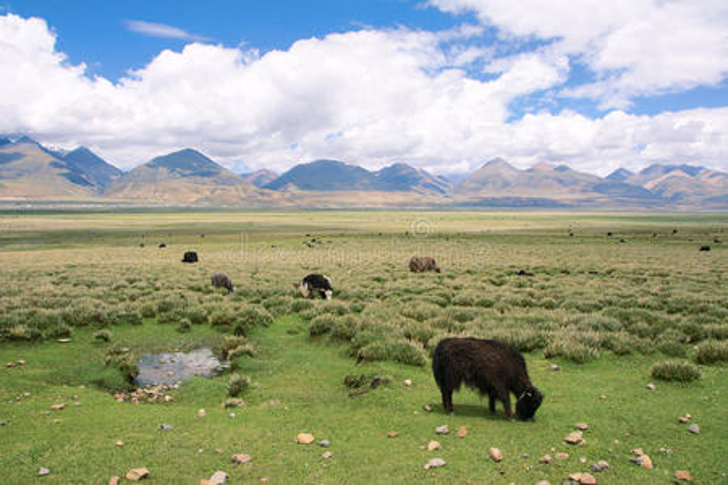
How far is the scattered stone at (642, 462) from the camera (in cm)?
559.2
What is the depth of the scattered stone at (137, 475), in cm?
546.9
